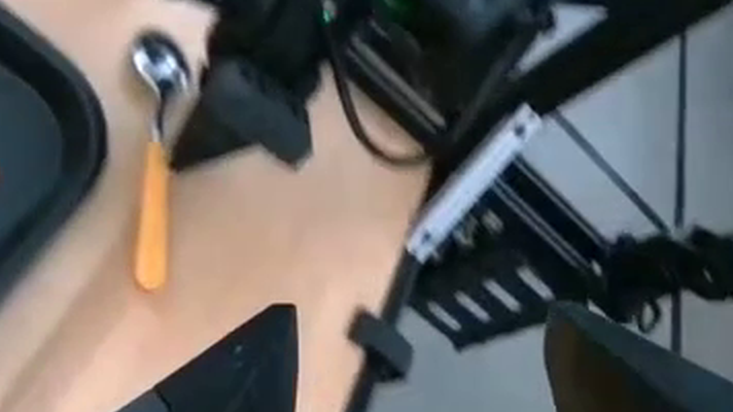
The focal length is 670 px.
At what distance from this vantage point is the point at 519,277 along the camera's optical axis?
676 mm

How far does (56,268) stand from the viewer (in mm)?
364

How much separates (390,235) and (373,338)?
95 millimetres

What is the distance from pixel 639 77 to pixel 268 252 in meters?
2.977

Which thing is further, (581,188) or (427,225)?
(581,188)

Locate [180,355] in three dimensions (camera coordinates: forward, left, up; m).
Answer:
(0.390, 0.110, -0.088)

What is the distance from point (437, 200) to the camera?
56.4 centimetres

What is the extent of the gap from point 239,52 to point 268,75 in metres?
0.019

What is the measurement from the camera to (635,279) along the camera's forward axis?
2.165 ft

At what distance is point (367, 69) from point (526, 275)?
26.3 centimetres

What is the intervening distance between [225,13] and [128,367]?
201 millimetres

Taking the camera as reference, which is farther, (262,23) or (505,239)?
(505,239)

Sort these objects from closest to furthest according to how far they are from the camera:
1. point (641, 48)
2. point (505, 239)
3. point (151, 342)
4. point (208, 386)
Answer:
point (208, 386) → point (151, 342) → point (641, 48) → point (505, 239)

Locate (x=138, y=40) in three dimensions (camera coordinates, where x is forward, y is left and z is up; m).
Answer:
(0.458, 0.156, 0.113)

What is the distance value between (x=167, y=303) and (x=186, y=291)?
14 mm

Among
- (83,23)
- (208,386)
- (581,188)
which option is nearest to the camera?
(208,386)

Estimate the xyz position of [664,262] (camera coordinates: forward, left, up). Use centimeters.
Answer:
(63.6, -28.5, -5.4)

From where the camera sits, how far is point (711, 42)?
3.969 metres

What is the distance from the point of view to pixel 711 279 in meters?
0.603

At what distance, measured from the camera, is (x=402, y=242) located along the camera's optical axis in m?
0.548

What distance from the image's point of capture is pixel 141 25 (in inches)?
18.28

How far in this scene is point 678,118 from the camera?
3.173 meters
